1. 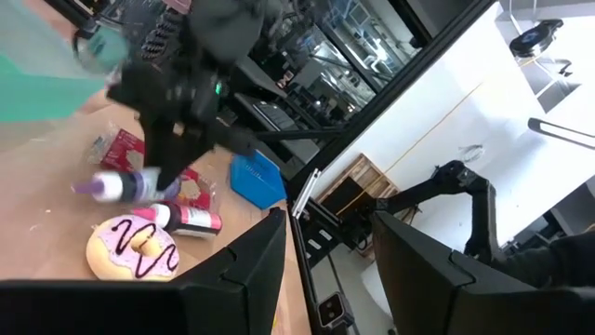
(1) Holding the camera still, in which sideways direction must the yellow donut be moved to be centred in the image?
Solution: right
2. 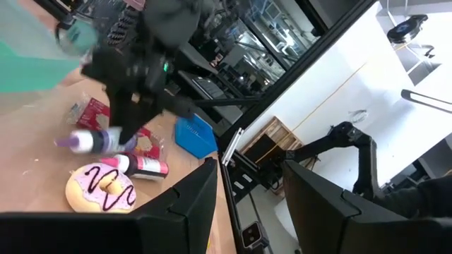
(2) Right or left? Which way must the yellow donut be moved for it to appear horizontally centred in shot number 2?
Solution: right
